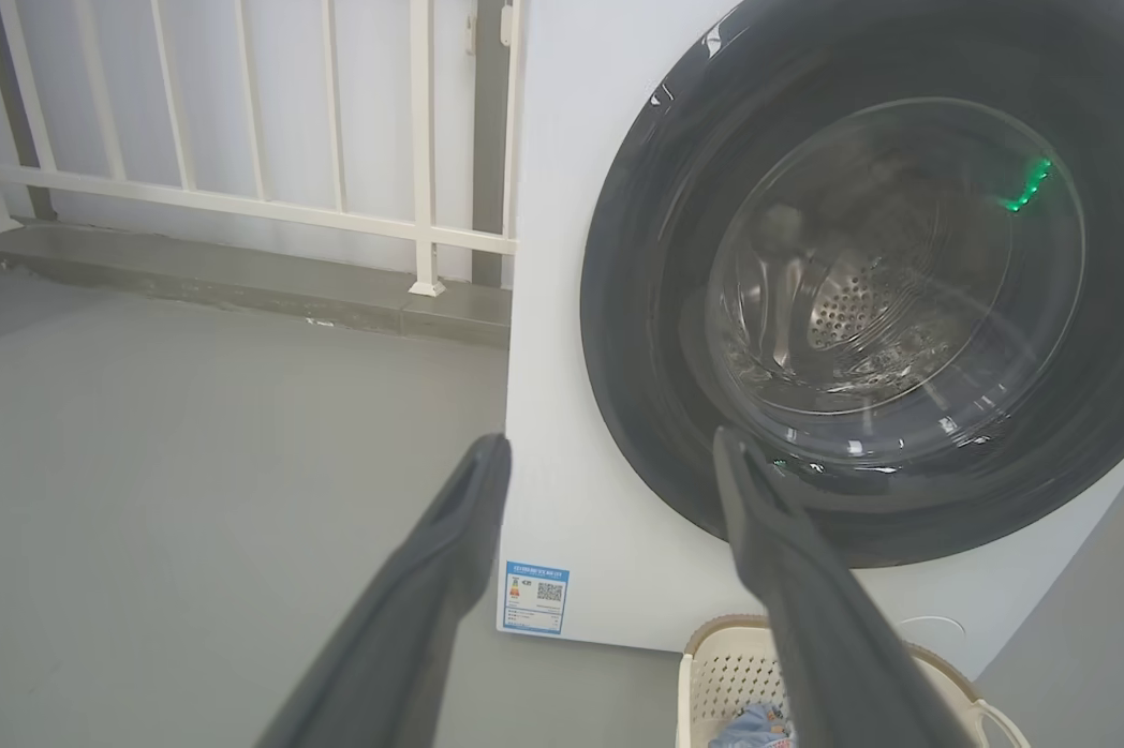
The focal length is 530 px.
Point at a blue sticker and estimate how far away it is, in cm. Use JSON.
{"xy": [534, 583], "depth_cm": 54.3}
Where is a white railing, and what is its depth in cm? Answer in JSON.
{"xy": [300, 215], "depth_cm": 108.6}
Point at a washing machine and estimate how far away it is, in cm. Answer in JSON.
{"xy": [882, 183], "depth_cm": 39.7}
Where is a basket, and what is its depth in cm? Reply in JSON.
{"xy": [729, 663], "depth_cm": 51.7}
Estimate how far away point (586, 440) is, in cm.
45.7
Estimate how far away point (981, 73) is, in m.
0.327
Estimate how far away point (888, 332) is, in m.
0.462
